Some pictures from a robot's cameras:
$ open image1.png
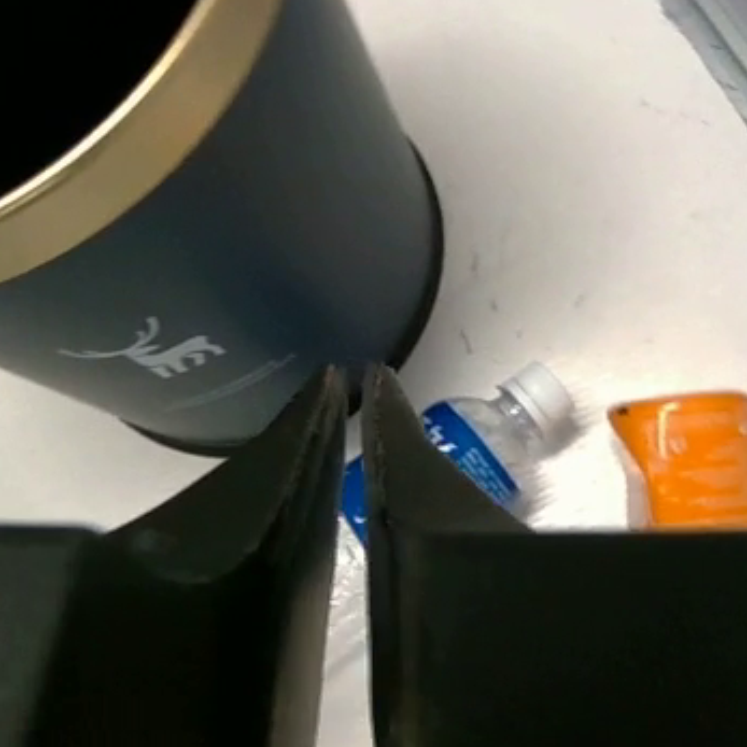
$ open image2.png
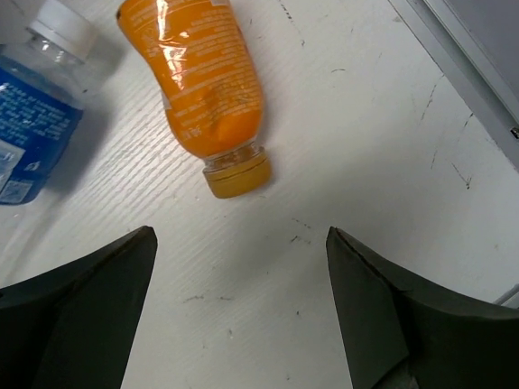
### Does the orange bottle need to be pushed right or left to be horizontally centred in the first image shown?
Left

